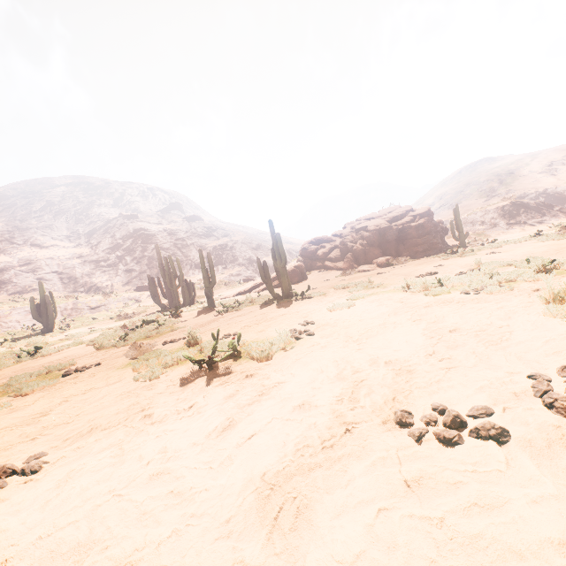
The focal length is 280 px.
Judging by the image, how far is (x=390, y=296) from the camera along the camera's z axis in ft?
27.5

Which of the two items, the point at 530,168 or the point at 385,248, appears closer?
the point at 385,248

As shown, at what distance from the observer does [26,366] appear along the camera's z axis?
9883 millimetres

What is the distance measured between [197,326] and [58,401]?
569 cm

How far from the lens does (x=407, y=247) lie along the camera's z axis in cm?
2161

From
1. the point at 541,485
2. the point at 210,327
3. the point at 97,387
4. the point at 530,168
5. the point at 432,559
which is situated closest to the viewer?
the point at 432,559

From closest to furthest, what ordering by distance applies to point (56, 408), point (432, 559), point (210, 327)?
point (432, 559)
point (56, 408)
point (210, 327)

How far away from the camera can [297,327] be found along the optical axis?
6898 millimetres

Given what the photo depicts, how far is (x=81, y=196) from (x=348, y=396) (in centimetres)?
9841

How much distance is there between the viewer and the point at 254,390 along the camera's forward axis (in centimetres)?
365

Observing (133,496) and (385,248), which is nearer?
(133,496)

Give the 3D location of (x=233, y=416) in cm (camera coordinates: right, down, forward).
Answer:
(-53, 144, 307)

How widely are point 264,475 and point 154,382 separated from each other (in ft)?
11.4

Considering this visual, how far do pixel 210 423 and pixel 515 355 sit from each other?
338cm

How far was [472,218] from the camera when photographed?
3253cm

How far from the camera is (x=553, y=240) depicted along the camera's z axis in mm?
13172

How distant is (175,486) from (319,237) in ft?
87.4

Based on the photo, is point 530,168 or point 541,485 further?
point 530,168

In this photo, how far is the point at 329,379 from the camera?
11.5ft

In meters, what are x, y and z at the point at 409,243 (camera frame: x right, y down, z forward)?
(9.60, -3.00, 21.55)

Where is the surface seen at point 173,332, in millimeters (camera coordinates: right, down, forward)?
(-4113, 1848, 10656)

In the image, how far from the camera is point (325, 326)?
6.31 metres

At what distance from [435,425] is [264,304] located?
1104 cm
